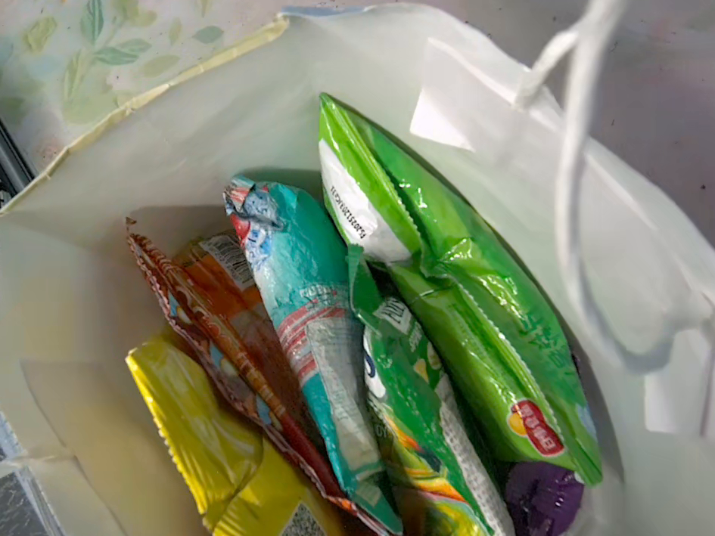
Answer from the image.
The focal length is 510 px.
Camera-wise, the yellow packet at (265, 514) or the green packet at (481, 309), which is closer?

yellow packet

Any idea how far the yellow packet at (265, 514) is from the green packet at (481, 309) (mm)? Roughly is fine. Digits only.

109

